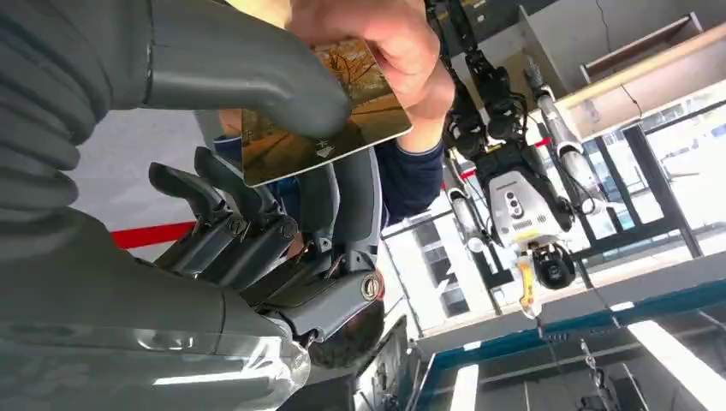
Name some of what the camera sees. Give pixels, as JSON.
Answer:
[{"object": "card", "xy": [377, 116]}]

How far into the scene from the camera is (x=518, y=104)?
76.03 inches

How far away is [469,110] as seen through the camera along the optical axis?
7.034 feet

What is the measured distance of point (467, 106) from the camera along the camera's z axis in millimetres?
2164

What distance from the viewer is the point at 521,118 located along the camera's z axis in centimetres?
188.8
